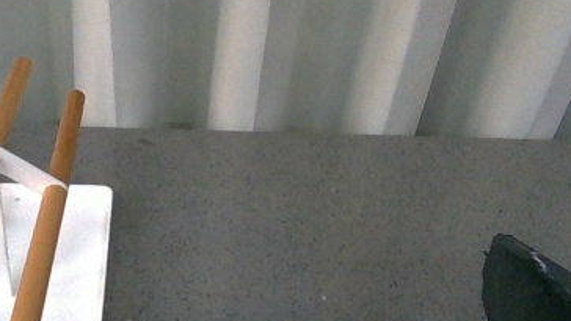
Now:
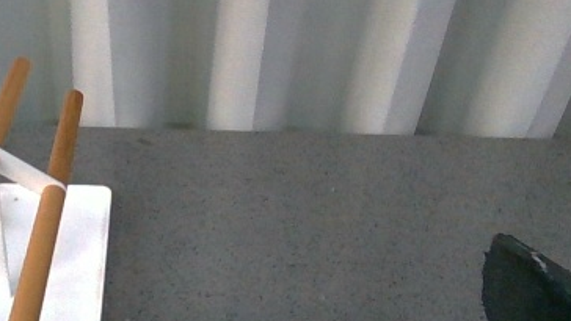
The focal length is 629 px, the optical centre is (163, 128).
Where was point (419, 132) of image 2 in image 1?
[420, 133]
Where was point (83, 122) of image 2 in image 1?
[85, 123]
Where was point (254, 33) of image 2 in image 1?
[256, 34]
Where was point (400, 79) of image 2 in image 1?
[401, 79]
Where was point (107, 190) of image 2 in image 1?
[108, 189]
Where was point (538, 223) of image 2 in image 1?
[539, 224]
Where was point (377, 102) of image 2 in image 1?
[378, 103]
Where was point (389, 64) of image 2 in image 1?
[390, 65]
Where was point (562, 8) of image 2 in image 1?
[563, 9]
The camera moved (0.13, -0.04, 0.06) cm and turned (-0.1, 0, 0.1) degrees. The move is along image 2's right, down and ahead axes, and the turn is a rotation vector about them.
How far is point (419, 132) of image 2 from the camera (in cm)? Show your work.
Match in image 1: (420, 133)
Lens distortion: small
Without the rotation = (420, 133) rotated by (0.1, 0, -0.1) degrees = (420, 131)
Parallax in x = 420 - 419 = 1 px, too small to triangulate
Estimated depth ≈ 72.1 cm
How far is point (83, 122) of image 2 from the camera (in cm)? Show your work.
Match in image 1: (85, 123)
Lens distortion: small
Without the rotation = (85, 123) rotated by (0.1, 0, -0.1) degrees = (85, 122)
Parallax in x = 85 - 83 = 2 px, too small to triangulate
Estimated depth ≈ 70.1 cm
